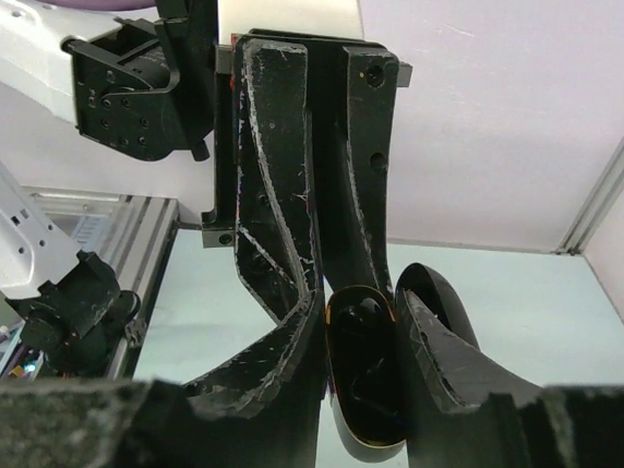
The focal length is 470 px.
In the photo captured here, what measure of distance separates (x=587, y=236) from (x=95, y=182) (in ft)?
2.830

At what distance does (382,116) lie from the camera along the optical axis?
0.178 metres

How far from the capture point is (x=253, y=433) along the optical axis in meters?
0.053

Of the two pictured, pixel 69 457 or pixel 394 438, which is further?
pixel 394 438

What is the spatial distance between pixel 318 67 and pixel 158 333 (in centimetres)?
51.6

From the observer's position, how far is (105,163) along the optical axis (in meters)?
0.777

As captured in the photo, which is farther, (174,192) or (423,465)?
(174,192)

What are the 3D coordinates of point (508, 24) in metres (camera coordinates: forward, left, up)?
(0.610, -0.265, 0.282)

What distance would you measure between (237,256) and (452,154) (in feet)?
2.006

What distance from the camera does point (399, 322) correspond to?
0.130 meters

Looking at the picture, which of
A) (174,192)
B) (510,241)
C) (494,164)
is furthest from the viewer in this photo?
(510,241)

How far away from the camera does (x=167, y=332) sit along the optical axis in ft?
2.028

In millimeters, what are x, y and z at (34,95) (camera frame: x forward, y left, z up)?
(300, 165, 83)

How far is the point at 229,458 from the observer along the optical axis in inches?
2.09

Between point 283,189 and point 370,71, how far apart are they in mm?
55

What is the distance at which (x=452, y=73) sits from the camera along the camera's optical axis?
2.159 feet

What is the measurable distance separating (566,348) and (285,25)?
650 millimetres

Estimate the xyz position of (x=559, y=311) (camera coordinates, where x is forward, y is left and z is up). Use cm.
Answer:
(70.1, -39.1, -12.3)

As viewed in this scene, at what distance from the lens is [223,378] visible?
0.081 metres

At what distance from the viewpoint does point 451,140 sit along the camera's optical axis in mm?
728

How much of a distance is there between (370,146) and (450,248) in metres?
0.654

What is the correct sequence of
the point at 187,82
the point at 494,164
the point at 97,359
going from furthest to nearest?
1. the point at 494,164
2. the point at 97,359
3. the point at 187,82

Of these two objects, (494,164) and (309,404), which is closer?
(309,404)
